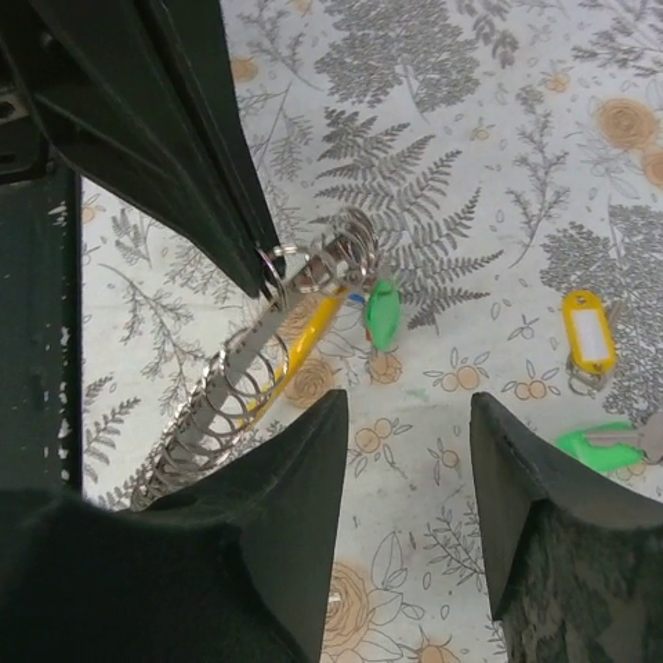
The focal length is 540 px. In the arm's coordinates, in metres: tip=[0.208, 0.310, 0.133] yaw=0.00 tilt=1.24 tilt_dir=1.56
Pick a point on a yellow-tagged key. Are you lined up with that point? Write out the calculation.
Yellow-tagged key: at (589, 332)
Spot straight below the gripper: (404, 465)
Error right in the picture ≈ 0.097 m
Error up in the picture ≈ 0.069 m
Picture right, in the arm's axes = (cos(yaw), sin(yaw)) = (cos(0.00), sin(0.00)) = (1.000, 0.000)
Picture up, in the arm's axes = (-sin(yaw), cos(yaw)) = (0.000, 1.000)
Move = error right × picture right + error up × picture up = 0.097 × (1.000, 0.000) + 0.069 × (0.000, 1.000) = (0.097, 0.069) m
Target = tip + move = (0.208, 0.310) + (0.097, 0.069) = (0.305, 0.379) m
Length of the move = √(0.097² + 0.069²) = 0.119 m
Lined up (within 0.02 m)? 0.119 ≥ 0.02, so no
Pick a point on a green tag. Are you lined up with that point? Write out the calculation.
Green tag: at (383, 307)
Spot straight below the gripper: (404, 465)
Error right in the picture ≈ -0.012 m
Error up in the picture ≈ 0.074 m
Picture right, in the arm's axes = (cos(yaw), sin(yaw)) = (cos(0.00), sin(0.00)) = (1.000, 0.000)
Picture up, in the arm's axes = (-sin(yaw), cos(yaw)) = (0.000, 1.000)
Move = error right × picture right + error up × picture up = -0.012 × (1.000, 0.000) + 0.074 × (0.000, 1.000) = (-0.012, 0.074) m
Target = tip + move = (0.208, 0.310) + (-0.012, 0.074) = (0.196, 0.384) m
Length of the move = √((-0.012)² + 0.074²) = 0.075 m
Lined up (within 0.02 m)? 0.075 ≥ 0.02, so no
